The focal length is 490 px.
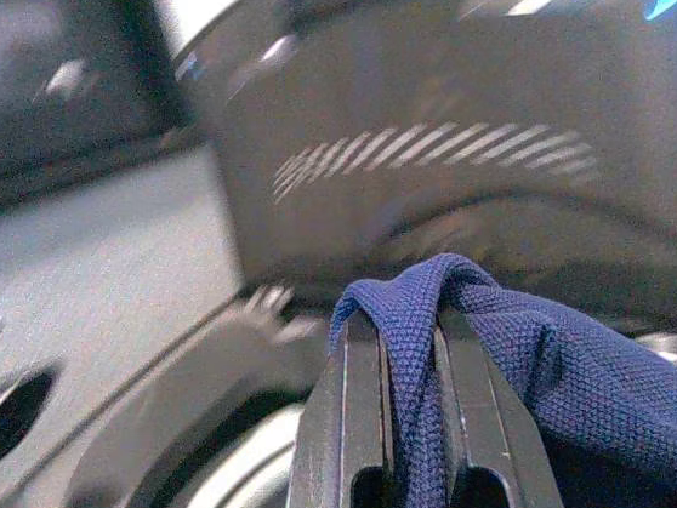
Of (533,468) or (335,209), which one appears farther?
(335,209)

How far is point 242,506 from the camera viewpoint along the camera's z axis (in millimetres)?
490

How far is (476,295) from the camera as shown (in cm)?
10.7

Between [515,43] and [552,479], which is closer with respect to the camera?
[552,479]

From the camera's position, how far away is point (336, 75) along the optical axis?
1.266 ft

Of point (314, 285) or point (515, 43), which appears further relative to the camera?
point (314, 285)

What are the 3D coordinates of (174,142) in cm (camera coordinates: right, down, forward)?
(-21.6, -14.7, 64.4)

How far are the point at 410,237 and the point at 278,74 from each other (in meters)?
0.179

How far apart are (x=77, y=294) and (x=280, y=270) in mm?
248

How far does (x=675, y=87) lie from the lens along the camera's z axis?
0.267 metres

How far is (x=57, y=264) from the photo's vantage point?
54.8 centimetres

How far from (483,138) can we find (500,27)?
7.2 cm

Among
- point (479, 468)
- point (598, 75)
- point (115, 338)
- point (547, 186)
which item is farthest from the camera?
point (115, 338)

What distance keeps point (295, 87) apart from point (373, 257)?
16.2cm

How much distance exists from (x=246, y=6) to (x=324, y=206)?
0.602 feet

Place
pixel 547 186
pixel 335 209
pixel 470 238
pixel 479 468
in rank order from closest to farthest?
pixel 479 468 < pixel 547 186 < pixel 470 238 < pixel 335 209

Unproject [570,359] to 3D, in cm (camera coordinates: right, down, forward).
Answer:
(4.5, 2.1, 9.5)

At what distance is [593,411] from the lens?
0.089m

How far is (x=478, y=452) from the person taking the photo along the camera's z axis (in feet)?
0.216

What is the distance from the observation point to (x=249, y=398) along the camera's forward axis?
1.708 ft

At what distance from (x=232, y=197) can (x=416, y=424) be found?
1.509ft

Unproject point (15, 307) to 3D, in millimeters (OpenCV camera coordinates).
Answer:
(-341, 56, 519)

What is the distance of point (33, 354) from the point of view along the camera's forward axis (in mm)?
532
